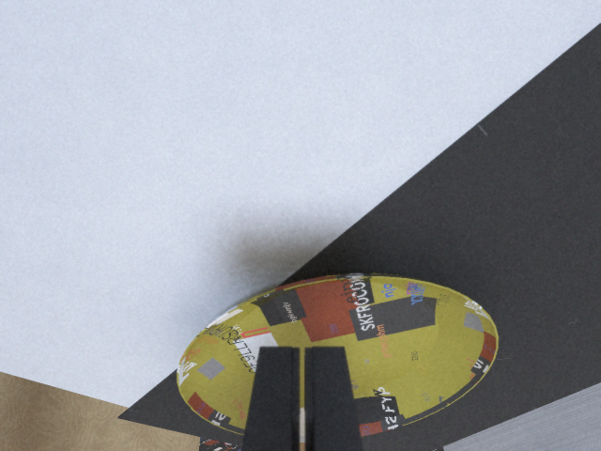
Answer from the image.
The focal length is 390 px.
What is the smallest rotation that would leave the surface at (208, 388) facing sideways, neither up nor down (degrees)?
53
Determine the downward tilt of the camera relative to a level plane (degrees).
49
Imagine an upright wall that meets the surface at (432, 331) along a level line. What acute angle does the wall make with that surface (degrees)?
90
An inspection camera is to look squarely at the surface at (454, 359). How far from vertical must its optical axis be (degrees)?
34
